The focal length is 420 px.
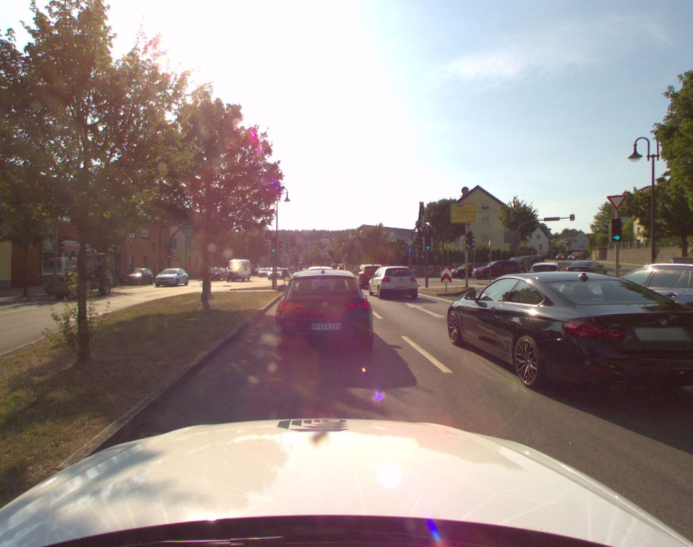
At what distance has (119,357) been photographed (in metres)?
6.19

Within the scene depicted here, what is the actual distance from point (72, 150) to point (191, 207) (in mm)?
11397

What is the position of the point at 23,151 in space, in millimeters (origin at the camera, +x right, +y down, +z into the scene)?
(-3780, -1396, 4527)

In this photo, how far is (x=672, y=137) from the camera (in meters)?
13.5

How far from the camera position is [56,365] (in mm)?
5655

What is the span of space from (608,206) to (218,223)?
19.3 m

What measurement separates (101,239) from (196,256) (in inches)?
1353

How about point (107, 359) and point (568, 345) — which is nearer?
point (568, 345)

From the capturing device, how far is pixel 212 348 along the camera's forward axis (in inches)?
273

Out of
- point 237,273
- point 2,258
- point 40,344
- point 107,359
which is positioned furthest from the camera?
point 237,273

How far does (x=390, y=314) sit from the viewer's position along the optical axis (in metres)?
13.0

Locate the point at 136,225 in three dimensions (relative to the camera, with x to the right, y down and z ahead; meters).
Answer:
(-16.97, -3.81, 32.16)

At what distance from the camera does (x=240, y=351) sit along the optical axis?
7.46 meters

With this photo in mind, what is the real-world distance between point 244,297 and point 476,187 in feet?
191

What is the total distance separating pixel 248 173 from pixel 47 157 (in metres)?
9.52

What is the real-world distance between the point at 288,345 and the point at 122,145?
171 inches

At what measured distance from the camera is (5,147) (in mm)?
4356

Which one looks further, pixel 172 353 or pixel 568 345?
pixel 172 353

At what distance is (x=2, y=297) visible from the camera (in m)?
20.1

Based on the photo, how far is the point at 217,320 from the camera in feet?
34.9

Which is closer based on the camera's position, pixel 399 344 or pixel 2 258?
pixel 399 344

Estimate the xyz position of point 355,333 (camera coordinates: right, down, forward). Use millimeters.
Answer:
(93, 973, 7078)

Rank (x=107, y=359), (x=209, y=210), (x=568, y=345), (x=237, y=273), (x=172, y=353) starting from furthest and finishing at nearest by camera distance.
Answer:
(x=237, y=273) → (x=209, y=210) → (x=172, y=353) → (x=107, y=359) → (x=568, y=345)
